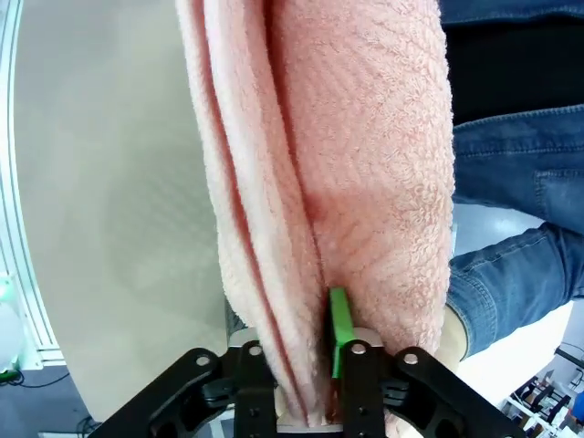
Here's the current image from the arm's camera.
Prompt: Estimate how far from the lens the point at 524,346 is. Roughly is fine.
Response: 40 in

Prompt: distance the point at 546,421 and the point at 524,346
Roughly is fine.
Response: 85 in

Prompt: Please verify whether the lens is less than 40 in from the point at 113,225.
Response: yes

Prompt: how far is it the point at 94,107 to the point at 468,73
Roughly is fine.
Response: 21 in

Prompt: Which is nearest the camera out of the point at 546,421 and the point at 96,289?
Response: the point at 96,289

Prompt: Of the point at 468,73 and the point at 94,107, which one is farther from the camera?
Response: the point at 94,107

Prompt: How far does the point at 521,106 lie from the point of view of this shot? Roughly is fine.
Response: 12 in

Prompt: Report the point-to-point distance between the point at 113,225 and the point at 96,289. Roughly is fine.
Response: 5 in

